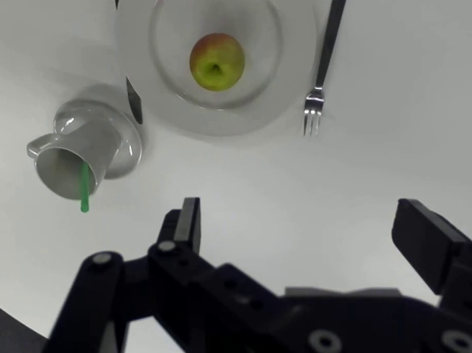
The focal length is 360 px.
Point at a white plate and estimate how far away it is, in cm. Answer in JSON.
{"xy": [171, 12], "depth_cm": 45.9}
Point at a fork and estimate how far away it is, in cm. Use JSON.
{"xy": [315, 100], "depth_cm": 49.1}
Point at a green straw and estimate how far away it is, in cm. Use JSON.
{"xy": [84, 168], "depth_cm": 45.7}
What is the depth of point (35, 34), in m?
0.504
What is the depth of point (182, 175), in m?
0.591
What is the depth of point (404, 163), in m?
0.525
